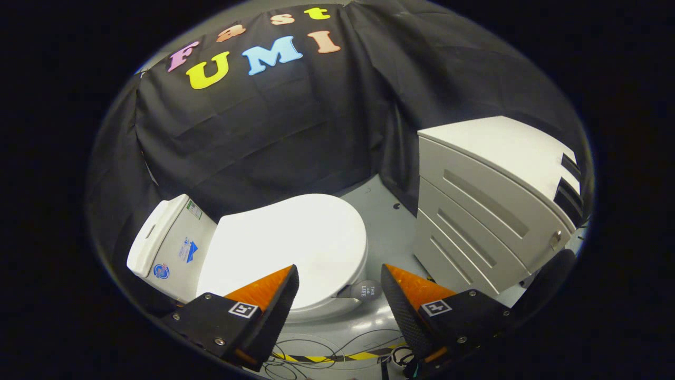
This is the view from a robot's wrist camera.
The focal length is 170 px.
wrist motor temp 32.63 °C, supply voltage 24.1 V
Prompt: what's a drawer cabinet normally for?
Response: It's for storing things like papers, tools or supplies.

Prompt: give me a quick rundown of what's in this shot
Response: A two-fingered gripper with orange-tipped fingers faces a white toilet with its lid down and a white drawer cabinet, with black cloth and colourful letters behind them.

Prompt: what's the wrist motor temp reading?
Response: The wrist motor temp is 32.63 °C.

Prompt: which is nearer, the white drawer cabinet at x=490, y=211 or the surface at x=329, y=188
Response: The white drawer cabinet at x=490, y=211

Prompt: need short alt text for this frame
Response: Fisheye gripper view of toilet and cabinet

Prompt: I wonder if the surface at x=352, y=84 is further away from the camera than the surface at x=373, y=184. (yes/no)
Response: No

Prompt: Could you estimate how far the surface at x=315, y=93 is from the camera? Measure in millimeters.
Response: 869 mm

